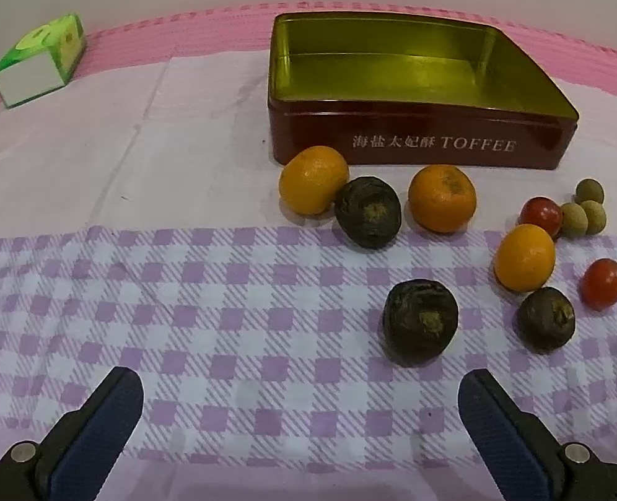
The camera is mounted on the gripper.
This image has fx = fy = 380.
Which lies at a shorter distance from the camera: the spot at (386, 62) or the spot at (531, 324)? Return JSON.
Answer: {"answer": "spot at (531, 324)"}
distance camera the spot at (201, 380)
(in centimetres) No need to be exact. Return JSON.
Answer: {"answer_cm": 17}
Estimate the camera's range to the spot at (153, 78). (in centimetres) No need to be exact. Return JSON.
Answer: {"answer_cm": 34}
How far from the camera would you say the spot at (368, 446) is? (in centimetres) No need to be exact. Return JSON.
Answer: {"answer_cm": 15}
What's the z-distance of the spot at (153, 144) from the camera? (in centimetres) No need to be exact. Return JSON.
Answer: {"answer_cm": 28}
